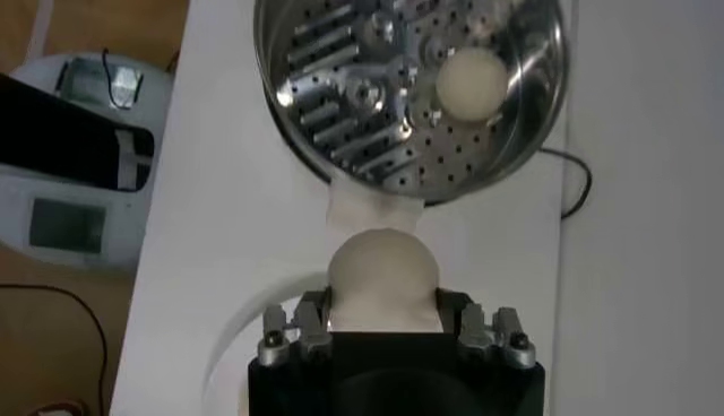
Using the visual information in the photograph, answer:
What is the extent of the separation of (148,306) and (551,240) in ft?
1.88

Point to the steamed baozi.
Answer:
(382, 270)

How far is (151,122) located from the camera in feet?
3.29

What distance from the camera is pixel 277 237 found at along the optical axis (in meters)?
0.51

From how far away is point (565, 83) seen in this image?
1.149ft

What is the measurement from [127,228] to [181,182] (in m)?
0.59

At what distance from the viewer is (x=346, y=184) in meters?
0.33

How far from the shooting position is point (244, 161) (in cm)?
51.5

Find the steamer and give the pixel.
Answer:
(338, 166)

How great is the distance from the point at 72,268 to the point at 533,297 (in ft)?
4.21

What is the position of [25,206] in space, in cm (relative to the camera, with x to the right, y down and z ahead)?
(-85.3, -1.5, 93.2)

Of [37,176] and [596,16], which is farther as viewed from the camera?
[37,176]

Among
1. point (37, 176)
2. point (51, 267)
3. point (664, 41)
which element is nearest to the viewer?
point (664, 41)

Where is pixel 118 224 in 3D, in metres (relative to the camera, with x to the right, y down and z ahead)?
(-0.632, 0.030, 0.948)

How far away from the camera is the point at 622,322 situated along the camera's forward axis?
444 millimetres

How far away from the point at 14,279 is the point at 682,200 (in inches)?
62.00

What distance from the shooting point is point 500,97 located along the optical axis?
1.258 feet

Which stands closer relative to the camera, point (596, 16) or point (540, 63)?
point (540, 63)

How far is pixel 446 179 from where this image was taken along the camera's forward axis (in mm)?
402
